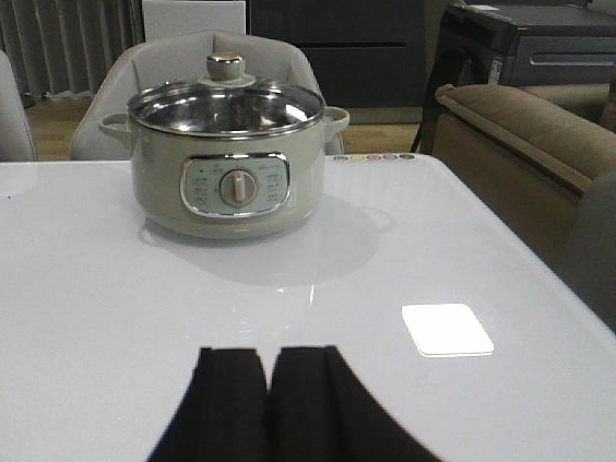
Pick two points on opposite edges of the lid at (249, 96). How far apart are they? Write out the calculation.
Real size ≈ 23.3 cm
Edge pixels: (134, 96), (320, 96)
Size in the image = 320 − 134 = 186 px
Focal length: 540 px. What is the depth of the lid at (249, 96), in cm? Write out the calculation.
Distance = focal length × real size / size in the image = 540 × 23.3 / 186 = 67.6 cm
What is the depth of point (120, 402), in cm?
42.8
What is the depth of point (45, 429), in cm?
40.5
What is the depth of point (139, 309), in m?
0.532
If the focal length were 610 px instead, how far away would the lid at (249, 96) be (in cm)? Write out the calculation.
Distance = focal length × real size / size in the image = 610 × 23.3 / 186 = 76.4 cm
